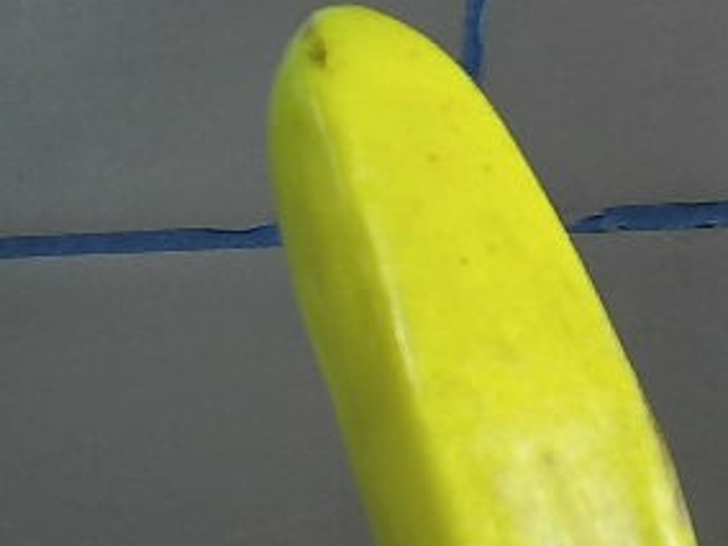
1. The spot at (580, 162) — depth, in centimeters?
43.9
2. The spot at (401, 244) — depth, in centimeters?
14.0
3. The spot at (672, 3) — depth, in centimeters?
44.5
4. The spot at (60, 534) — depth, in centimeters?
48.5
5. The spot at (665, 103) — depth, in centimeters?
43.1
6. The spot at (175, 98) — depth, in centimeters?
54.2
